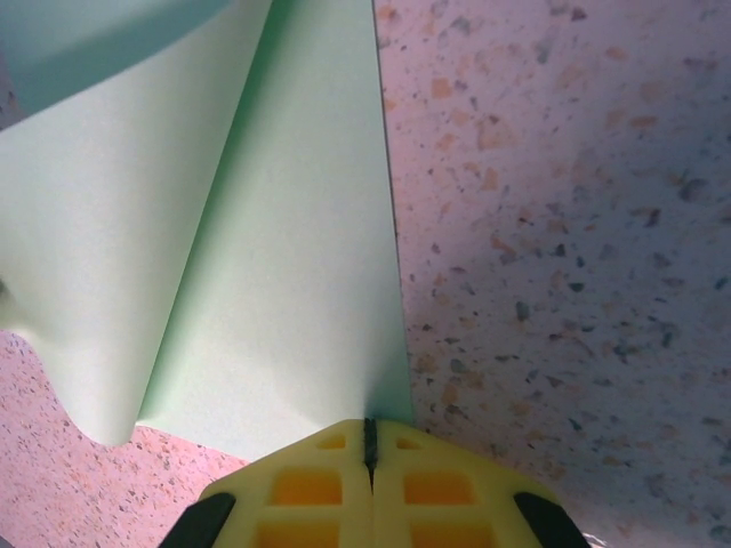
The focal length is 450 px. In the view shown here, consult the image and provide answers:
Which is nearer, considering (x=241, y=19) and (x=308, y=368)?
(x=241, y=19)

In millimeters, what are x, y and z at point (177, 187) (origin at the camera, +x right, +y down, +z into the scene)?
(-35, -17, 82)

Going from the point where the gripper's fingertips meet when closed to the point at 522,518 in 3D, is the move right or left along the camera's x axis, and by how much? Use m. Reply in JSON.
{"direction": "right", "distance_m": 0.018}

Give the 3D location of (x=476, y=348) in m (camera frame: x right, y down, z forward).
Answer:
(0.019, 0.012, 0.076)

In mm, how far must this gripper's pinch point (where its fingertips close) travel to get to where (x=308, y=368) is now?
21

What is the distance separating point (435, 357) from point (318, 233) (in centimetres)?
3.1

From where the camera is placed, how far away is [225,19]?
0.223 feet

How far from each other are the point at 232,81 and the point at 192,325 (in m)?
0.060

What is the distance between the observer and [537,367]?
0.072 m

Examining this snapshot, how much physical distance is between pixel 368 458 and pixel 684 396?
0.048 meters

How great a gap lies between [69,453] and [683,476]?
0.680 ft

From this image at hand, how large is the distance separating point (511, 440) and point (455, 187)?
0.148 feet

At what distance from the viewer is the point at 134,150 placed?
73 millimetres

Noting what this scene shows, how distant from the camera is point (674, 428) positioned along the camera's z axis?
65 millimetres

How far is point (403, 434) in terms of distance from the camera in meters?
0.083

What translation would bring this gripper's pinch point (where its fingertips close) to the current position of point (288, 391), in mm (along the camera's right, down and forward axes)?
(-19, -9, 8)

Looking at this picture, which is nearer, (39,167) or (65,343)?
(39,167)

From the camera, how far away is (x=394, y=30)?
0.064 m

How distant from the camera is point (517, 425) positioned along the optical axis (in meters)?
0.077

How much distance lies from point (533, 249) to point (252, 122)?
5.3 centimetres

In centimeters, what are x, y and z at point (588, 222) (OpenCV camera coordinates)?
(3.0, -0.8, 6.1)

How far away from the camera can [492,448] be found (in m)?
0.081

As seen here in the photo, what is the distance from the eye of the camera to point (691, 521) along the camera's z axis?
0.068m

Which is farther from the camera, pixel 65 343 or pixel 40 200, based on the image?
pixel 65 343

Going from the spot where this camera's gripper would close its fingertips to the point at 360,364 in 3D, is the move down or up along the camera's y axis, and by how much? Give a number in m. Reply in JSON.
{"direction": "up", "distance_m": 0.018}
